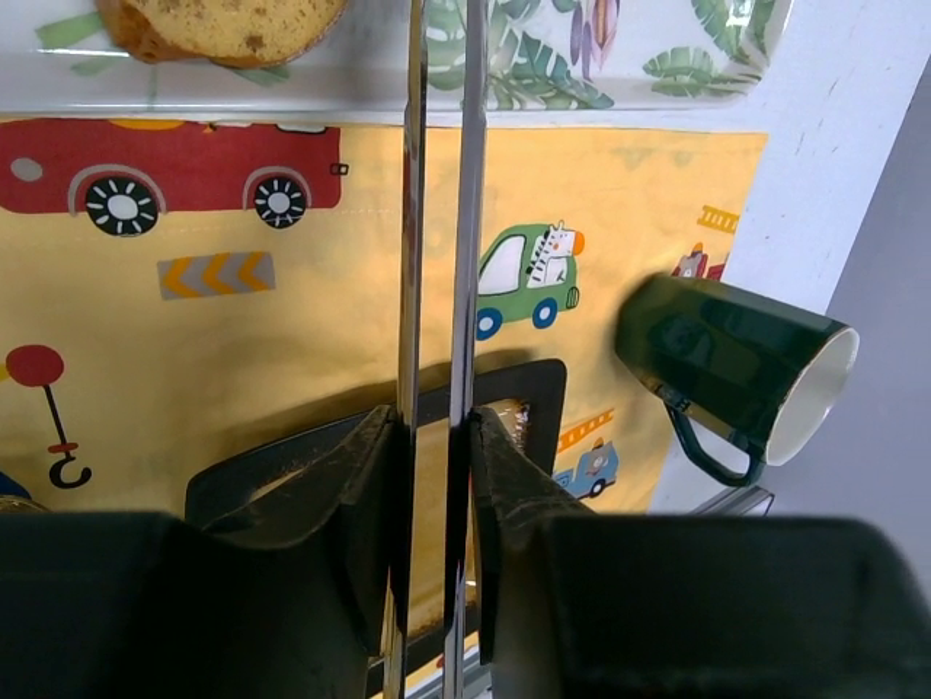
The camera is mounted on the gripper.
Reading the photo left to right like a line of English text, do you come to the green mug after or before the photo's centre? After.
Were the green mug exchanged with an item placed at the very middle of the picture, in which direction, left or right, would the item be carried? Right.
